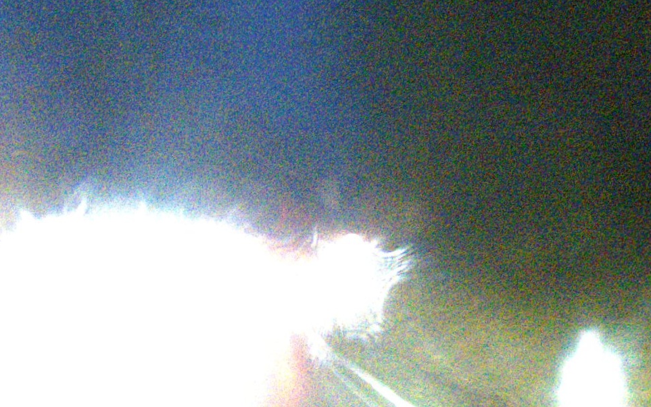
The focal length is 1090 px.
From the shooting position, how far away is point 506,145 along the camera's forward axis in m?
30.6

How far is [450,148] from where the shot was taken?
110ft

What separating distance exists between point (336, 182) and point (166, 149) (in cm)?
4492

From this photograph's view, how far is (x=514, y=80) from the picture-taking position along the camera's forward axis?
923 inches

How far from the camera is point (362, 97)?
33.2 m

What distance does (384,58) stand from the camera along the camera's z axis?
29650 millimetres

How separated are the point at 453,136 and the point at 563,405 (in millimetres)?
25412

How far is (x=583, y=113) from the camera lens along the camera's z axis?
76.7 feet

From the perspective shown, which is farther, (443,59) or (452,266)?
(452,266)

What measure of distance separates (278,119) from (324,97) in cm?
150

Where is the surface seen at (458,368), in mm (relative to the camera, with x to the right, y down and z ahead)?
(2031, 2402, 16733)

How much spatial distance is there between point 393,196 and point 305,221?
2774 mm

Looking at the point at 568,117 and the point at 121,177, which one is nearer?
the point at 568,117

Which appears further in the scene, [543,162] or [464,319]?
[543,162]

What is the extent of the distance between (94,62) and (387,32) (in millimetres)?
46840

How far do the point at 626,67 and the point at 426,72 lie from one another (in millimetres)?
10632

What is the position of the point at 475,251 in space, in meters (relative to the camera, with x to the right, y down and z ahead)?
(4.14, 1.27, 30.49)

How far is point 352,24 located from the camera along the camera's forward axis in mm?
24984

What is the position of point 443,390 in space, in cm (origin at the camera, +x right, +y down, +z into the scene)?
(149, 225, 1377)

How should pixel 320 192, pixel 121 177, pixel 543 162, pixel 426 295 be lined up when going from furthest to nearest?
pixel 121 177, pixel 320 192, pixel 426 295, pixel 543 162

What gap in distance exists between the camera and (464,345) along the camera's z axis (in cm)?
1838

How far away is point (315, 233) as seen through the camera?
33.3 m

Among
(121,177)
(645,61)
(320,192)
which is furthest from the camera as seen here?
(121,177)
